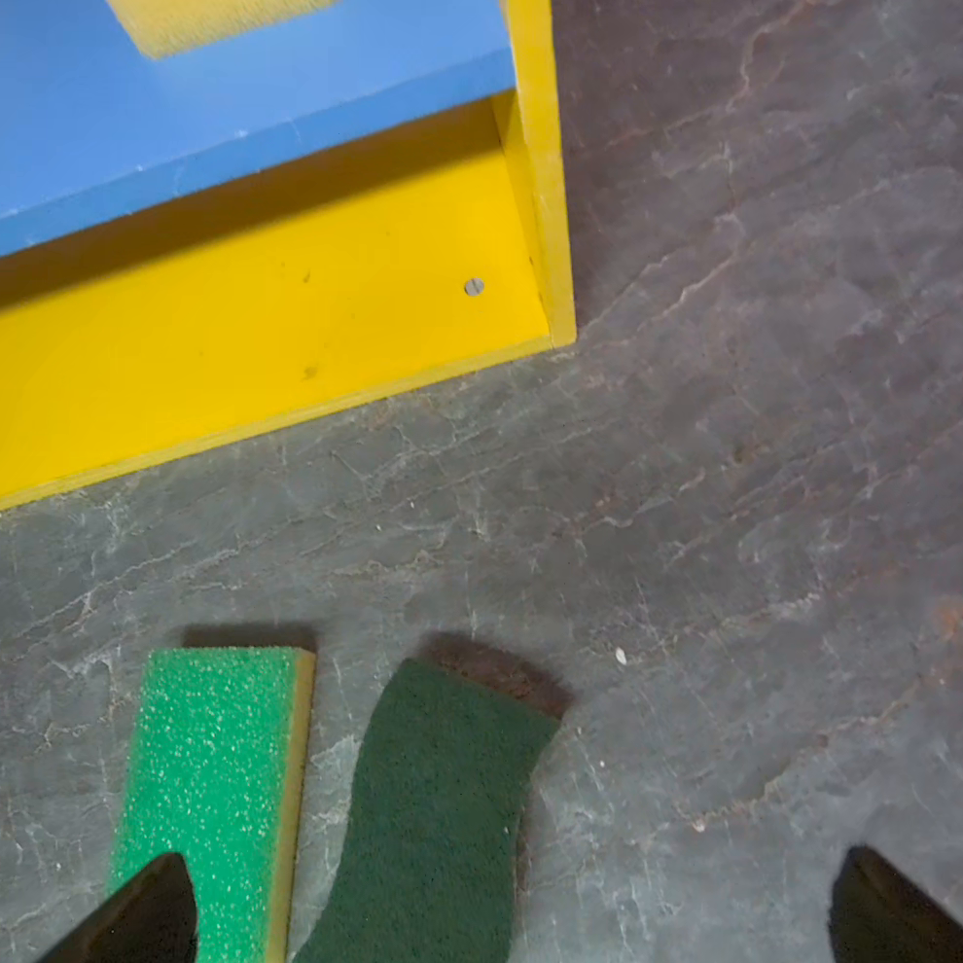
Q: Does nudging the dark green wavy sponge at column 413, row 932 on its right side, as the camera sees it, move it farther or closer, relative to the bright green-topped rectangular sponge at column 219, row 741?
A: Closer
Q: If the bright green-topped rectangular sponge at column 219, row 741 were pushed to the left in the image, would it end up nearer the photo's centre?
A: No
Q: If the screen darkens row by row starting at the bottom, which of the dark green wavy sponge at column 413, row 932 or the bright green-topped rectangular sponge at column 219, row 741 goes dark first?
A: The dark green wavy sponge
